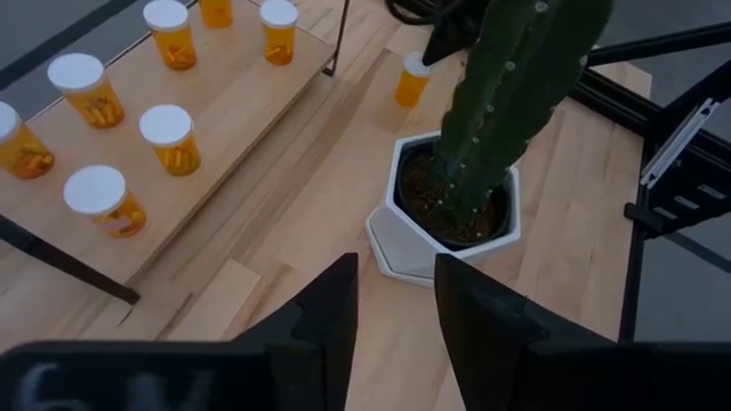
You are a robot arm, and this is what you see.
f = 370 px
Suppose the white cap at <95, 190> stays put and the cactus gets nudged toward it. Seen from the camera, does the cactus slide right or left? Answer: left
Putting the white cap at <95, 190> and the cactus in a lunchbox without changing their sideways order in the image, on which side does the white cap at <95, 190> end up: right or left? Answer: left
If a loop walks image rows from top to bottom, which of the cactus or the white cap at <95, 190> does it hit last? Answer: the white cap
